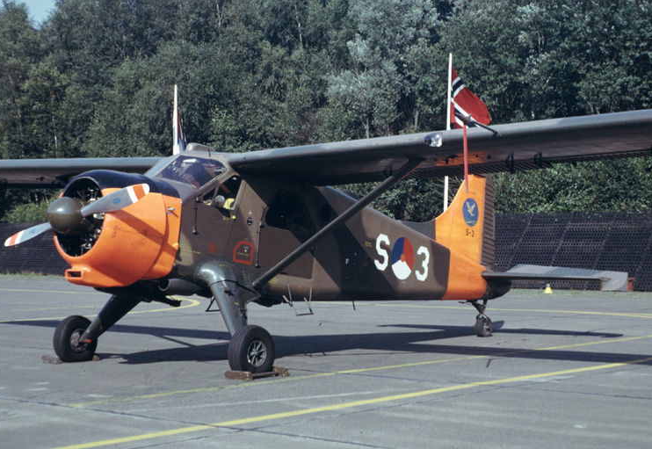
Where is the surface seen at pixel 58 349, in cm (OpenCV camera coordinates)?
(-372, 174, 1082)

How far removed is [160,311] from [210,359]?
9.61 metres

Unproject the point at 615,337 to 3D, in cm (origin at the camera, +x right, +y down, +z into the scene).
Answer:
(527, 206, 1384)

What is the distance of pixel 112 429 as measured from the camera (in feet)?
21.8

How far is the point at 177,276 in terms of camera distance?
9919mm

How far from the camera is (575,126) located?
9.39m

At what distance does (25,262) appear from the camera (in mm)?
41329

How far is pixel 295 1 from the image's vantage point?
75.7m

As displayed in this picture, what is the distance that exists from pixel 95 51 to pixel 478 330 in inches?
2813

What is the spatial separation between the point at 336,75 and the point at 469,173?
5091 cm

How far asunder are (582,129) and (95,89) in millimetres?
68582

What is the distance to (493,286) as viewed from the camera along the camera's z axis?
48.1 ft

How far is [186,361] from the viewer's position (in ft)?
36.2

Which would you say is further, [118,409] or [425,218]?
[425,218]

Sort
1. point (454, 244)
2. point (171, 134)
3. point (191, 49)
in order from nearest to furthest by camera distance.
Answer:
point (454, 244) → point (171, 134) → point (191, 49)

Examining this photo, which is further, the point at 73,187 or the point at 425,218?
the point at 425,218

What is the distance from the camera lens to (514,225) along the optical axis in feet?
107

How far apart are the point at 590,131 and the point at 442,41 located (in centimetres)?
4480

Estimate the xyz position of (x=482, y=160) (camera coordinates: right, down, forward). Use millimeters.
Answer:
(2239, -916, 10883)

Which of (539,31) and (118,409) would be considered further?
(539,31)

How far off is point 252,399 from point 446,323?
30.8ft

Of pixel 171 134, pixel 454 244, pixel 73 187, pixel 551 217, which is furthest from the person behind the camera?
pixel 171 134

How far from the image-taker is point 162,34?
7955 centimetres
